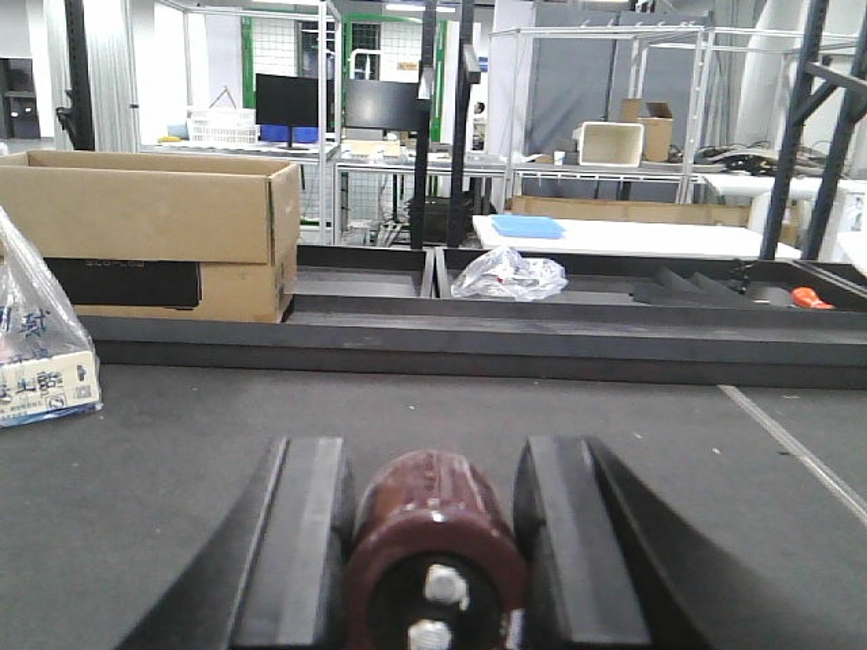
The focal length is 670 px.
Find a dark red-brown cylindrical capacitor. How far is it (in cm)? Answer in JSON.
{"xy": [434, 543], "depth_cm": 9.1}
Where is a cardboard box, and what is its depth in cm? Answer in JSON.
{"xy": [151, 225], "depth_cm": 95.6}
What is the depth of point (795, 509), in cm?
71.8
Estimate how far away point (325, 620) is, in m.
0.076
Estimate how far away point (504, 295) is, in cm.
149.3
